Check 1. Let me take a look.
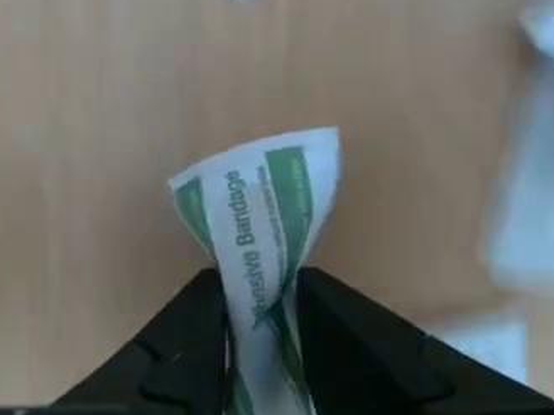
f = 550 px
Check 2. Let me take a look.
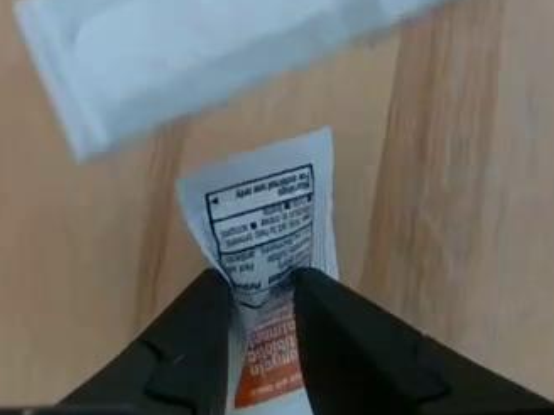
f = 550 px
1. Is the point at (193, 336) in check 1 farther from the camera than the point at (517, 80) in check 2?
No.
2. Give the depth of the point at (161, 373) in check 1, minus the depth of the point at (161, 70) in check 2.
-4.6 cm.
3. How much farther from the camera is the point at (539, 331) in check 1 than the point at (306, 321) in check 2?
2.6 cm.
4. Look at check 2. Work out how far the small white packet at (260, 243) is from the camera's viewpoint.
10.6 cm.
